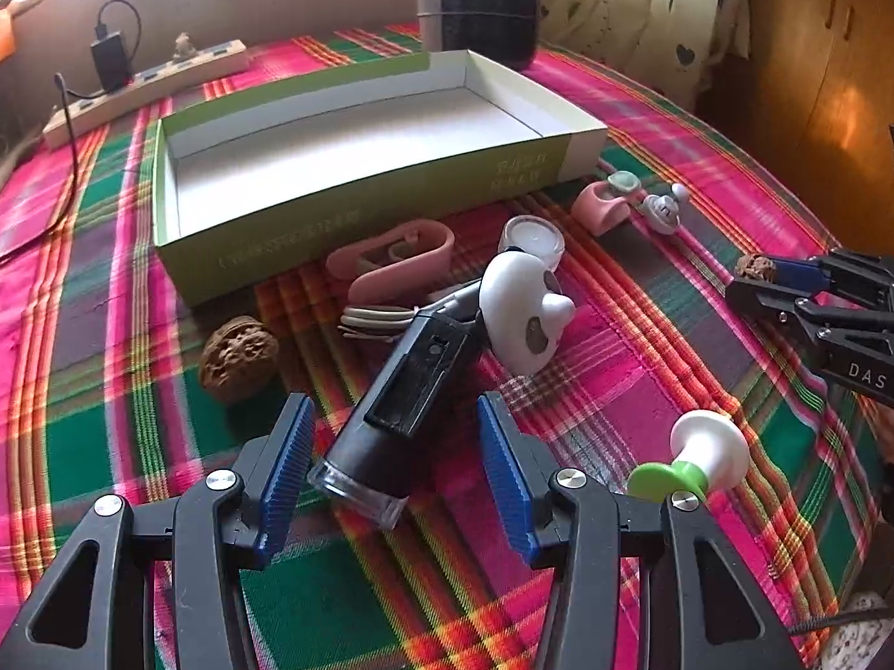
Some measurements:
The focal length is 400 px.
Operator: Which horizontal direction in the frame leads the walnut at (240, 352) to the pink clip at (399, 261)?
Robot: right
Operator: Taking the walnut as the fixed target, in which direction, right or left, must the white round gadget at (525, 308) travel within the frame?
Robot: left
Operator: Is the pink clip narrow enough for gripper fingers that max out at 2 inches? (yes/no)
Robot: yes
